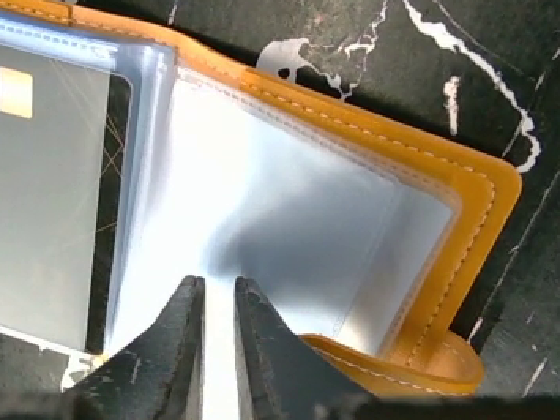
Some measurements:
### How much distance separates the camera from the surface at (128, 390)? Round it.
It's roughly 0.08 metres from the lens.

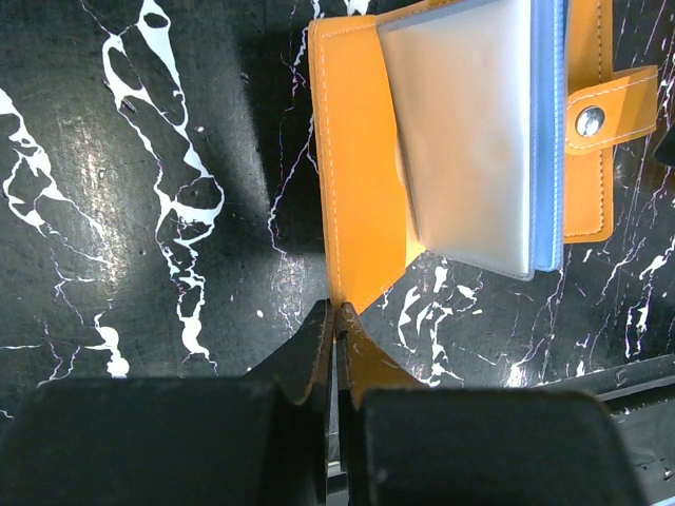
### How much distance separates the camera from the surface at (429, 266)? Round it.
It's roughly 0.21 metres from the lens.

